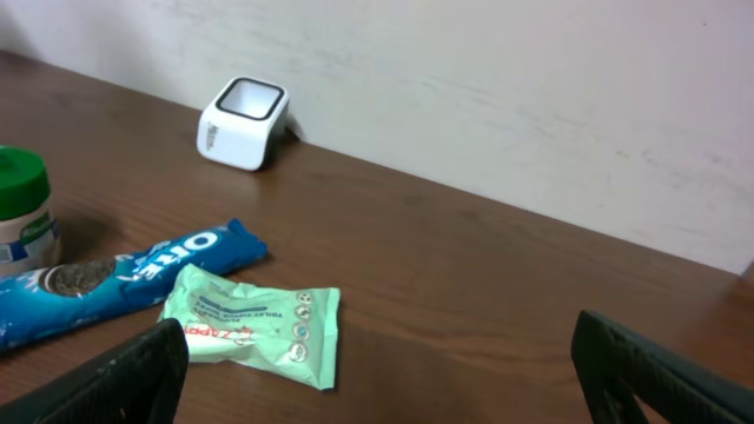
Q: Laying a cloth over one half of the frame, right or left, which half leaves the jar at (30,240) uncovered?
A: Right
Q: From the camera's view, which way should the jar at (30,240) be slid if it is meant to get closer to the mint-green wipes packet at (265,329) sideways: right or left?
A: Right
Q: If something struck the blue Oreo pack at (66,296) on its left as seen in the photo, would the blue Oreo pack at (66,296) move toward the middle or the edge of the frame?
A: The middle
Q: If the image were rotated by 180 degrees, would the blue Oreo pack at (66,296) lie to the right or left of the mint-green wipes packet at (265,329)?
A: Right
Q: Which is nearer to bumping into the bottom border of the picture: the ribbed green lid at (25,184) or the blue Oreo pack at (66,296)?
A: The blue Oreo pack
